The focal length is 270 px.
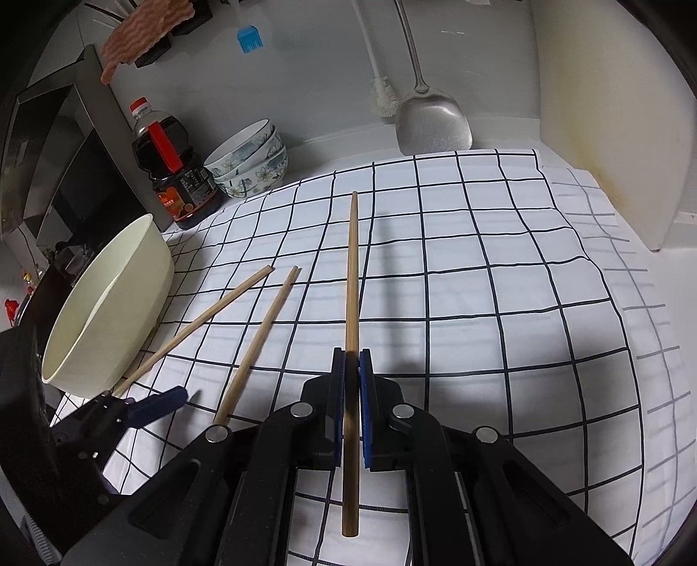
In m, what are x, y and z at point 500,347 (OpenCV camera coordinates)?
(0.089, 0.030, 0.139)

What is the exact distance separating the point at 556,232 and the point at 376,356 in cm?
18.2

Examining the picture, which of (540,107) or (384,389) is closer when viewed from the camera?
(384,389)

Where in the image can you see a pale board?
[610,130]

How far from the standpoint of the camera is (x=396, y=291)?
188 millimetres

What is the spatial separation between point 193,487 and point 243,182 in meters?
0.355

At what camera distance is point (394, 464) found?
0.065m

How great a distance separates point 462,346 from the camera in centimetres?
14.9

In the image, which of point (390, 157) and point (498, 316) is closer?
point (498, 316)

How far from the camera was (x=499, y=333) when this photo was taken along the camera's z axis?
14.4 cm

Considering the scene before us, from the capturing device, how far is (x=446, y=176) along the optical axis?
0.246 meters

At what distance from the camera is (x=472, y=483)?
0.179 feet

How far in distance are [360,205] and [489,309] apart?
16.8 cm

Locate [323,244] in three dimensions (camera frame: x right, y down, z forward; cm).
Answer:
(-2.5, -4.9, 24.7)

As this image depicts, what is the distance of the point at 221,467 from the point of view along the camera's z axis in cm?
5.3

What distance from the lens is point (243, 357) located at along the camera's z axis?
0.189m

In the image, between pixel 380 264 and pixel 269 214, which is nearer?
pixel 380 264

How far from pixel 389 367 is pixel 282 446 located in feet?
0.336
